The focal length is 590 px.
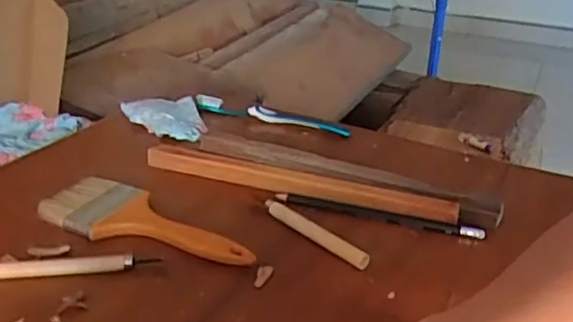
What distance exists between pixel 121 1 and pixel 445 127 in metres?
0.869

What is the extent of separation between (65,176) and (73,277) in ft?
0.541

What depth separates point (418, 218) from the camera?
0.489 meters

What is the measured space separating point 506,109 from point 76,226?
117.1 cm

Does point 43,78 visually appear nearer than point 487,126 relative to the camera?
Yes

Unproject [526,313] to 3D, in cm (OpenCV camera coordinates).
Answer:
(8.7, 5.5, 21.2)

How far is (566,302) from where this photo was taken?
0.224 m

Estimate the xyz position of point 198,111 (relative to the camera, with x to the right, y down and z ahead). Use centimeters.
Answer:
(-10.4, -5.9, 69.3)

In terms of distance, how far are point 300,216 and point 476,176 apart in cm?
21.1

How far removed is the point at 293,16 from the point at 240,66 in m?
0.246

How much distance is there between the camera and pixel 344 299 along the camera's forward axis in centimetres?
40.2

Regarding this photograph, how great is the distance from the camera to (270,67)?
1531 millimetres

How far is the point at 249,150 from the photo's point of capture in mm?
566

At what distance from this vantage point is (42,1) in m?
0.787

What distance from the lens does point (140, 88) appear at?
115.7cm

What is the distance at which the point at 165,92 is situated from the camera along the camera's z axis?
1184 millimetres

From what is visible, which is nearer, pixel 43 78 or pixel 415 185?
pixel 415 185

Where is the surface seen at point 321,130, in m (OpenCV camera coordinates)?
(0.039, -0.034, 0.649)

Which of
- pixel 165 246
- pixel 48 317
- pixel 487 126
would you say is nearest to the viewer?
pixel 48 317

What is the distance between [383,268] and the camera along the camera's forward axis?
1.436ft

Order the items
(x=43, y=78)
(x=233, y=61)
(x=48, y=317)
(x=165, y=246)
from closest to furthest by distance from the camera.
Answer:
(x=48, y=317)
(x=165, y=246)
(x=43, y=78)
(x=233, y=61)

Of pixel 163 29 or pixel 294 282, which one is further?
pixel 163 29

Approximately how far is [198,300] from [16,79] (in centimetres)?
59.6
